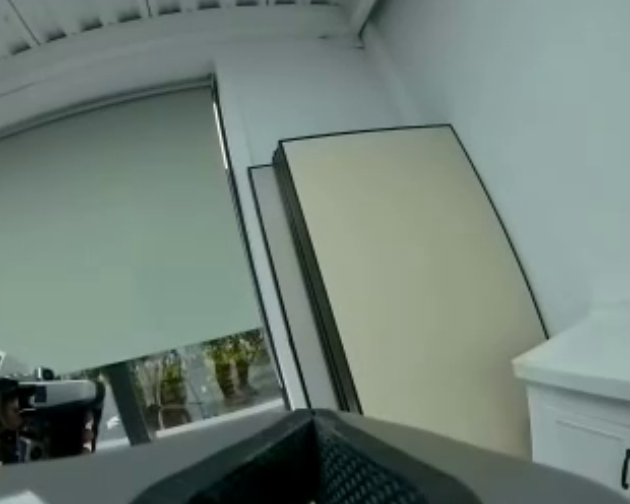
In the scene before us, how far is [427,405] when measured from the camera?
0.964 m

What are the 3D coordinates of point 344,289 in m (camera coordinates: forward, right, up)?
(1.070, 0.104, -0.133)

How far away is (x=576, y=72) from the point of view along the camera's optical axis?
2.602ft

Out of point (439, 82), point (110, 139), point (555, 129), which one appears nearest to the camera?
point (555, 129)

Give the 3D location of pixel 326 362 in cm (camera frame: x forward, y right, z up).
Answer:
(133.8, 5.0, -50.3)

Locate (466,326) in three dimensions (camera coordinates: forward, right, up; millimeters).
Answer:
(1085, 582, -284)

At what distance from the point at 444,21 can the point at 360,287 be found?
1418mm

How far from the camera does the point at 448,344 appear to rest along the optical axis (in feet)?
3.442

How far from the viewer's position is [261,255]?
162.3cm

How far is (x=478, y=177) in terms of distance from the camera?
1359 mm

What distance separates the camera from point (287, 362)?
1562mm

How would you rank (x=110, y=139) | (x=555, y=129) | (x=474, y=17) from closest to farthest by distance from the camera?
1. (x=555, y=129)
2. (x=474, y=17)
3. (x=110, y=139)

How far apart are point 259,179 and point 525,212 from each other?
1246 mm

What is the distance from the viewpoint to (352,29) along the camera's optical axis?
1837 millimetres

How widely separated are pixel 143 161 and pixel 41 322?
3.634 feet

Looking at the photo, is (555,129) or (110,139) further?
(110,139)

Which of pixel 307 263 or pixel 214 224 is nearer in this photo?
pixel 307 263

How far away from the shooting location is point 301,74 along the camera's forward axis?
5.749ft

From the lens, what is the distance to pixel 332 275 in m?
1.082

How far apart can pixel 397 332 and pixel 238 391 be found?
43.91 inches

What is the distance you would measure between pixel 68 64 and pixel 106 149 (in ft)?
1.883

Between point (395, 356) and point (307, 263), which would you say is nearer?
point (395, 356)

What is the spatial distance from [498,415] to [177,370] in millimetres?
1607
